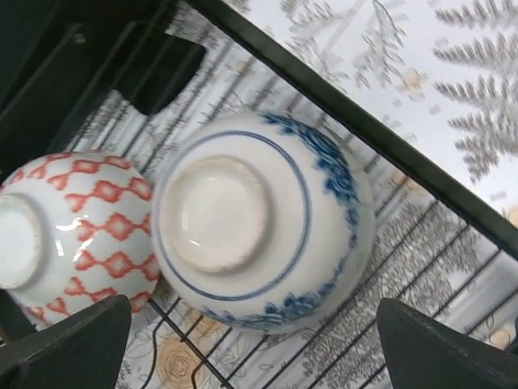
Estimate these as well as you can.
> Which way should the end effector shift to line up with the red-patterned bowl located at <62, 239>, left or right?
left
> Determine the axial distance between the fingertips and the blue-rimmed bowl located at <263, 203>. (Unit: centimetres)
4.3 cm
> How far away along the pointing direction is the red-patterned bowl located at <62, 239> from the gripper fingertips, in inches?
2.5 in
